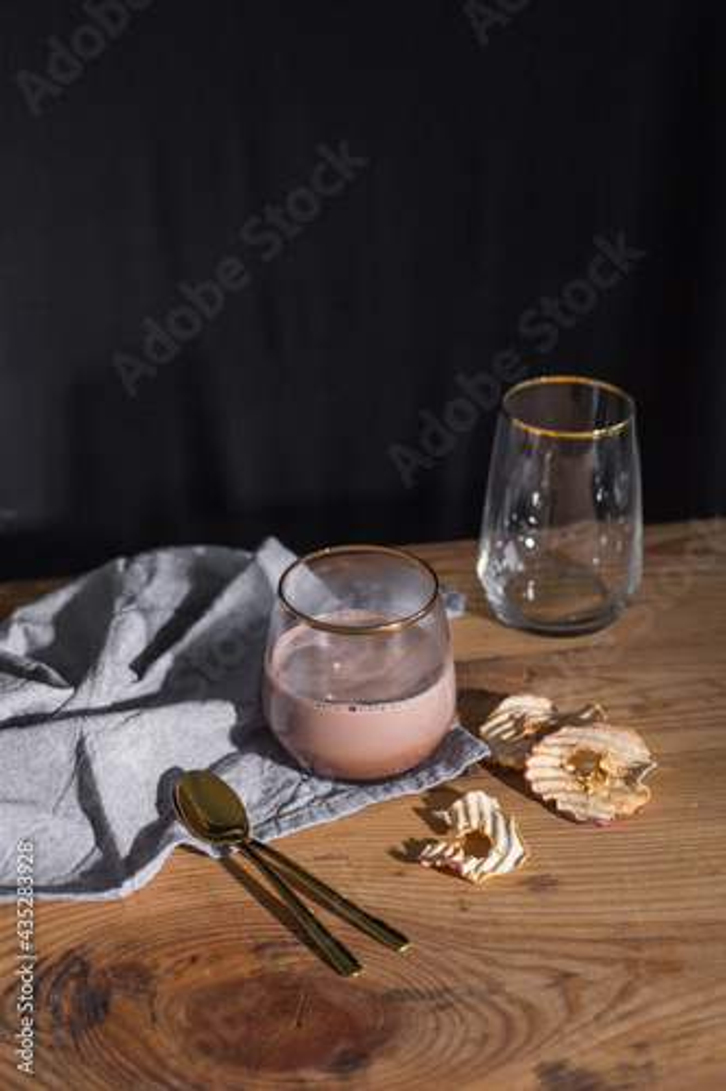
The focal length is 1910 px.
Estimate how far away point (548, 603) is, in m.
1.050
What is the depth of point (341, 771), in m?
0.911
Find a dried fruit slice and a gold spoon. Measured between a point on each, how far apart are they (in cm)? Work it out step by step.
Dried fruit slice: pixel (591, 771), depth ≈ 92.2 cm
Gold spoon: pixel (236, 832), depth ≈ 87.9 cm
Gap across the image ≈ 17.0 cm
Depth gap = 92.2 - 87.9 = 4.3 cm
Total distance = √(gap across the image² + depth gap²) = √(17.0² + 4.3²) = 17.5 cm
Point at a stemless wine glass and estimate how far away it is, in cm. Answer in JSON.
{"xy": [563, 507], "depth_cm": 104.2}
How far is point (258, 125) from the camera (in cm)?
113.7
